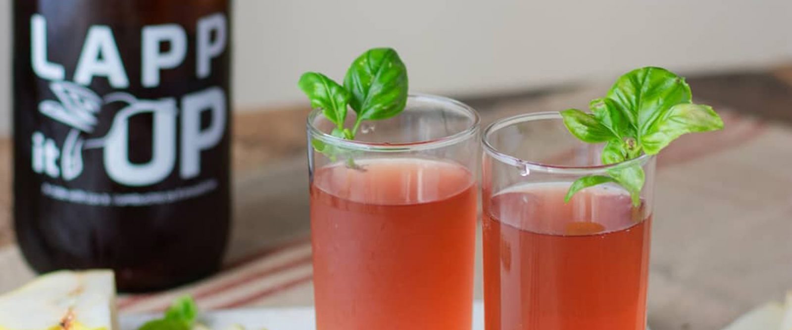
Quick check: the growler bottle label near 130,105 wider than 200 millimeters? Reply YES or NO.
NO
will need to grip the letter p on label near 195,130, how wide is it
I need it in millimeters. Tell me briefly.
20 millimeters or so.
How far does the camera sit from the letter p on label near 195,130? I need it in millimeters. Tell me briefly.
Somewhere near 874 millimeters.
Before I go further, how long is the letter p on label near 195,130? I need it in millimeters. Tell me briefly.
I make the letter p on label near 195,130 about 45 millimeters.
